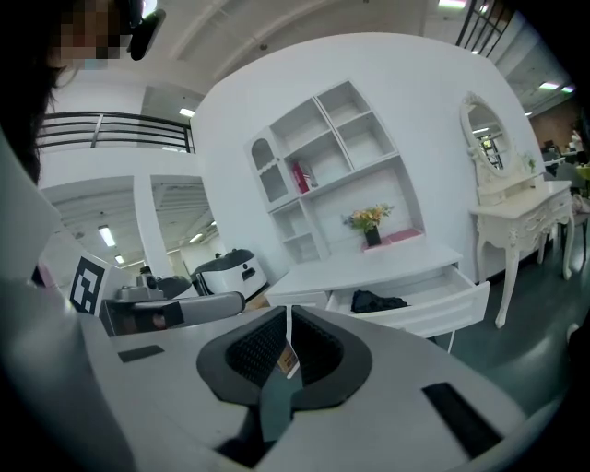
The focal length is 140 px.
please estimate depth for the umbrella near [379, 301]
It's 45.5 cm away.
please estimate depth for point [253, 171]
It's 107.0 cm away.
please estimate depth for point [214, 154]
It's 157.8 cm away.
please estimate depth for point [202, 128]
It's 161.4 cm away.
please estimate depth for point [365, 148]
It's 89.2 cm away.
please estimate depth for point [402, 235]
It's 80.6 cm away.
